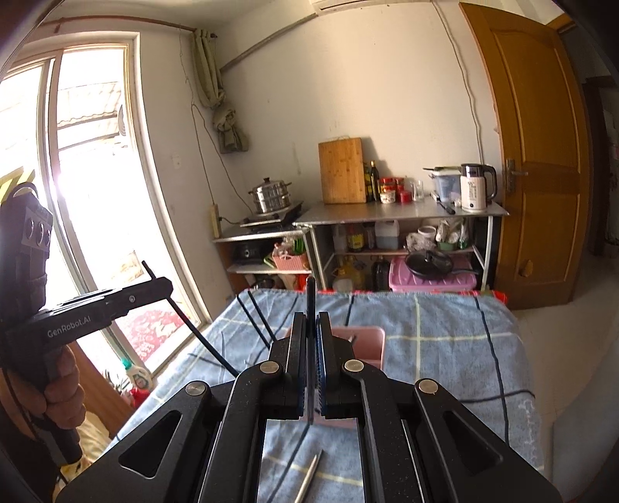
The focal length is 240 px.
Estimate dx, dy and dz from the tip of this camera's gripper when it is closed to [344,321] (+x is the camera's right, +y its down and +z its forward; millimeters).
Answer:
(87, 109, 419)

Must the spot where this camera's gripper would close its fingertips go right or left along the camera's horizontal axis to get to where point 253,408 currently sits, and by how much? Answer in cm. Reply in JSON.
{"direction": "left", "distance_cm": 1.7}

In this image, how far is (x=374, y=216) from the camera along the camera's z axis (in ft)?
4.027

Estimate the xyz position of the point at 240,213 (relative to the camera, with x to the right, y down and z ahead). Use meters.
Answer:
(-0.540, -0.378, 1.848)

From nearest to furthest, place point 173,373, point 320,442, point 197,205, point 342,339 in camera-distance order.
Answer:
1. point 342,339
2. point 320,442
3. point 173,373
4. point 197,205

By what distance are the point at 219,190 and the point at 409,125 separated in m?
1.404

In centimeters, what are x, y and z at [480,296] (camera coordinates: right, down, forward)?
(42.8, 9.2, 47.3)

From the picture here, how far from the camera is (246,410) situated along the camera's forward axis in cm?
5.8

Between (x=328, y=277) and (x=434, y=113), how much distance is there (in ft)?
4.319

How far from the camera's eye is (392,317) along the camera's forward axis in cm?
51.6

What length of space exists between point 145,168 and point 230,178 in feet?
2.309

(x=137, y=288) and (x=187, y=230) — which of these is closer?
(x=137, y=288)

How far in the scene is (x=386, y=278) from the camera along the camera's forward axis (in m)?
1.629

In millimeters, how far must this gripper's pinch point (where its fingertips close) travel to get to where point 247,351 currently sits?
449

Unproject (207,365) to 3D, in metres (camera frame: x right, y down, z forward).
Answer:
(-0.237, 0.249, 0.490)

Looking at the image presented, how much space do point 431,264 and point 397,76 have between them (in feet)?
4.049

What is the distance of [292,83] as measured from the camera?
1380 millimetres

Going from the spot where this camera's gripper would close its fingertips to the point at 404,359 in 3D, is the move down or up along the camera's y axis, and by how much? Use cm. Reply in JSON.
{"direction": "down", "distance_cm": 15.6}

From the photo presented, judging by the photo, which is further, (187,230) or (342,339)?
(187,230)

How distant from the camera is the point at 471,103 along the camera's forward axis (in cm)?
100.9

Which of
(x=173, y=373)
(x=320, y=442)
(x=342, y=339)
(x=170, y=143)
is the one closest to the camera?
(x=342, y=339)

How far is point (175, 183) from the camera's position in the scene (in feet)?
4.264

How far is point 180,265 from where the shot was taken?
1451 millimetres

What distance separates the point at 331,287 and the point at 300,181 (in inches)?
31.67

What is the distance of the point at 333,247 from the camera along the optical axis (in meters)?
1.690

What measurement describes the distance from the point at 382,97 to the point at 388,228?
2.916 ft
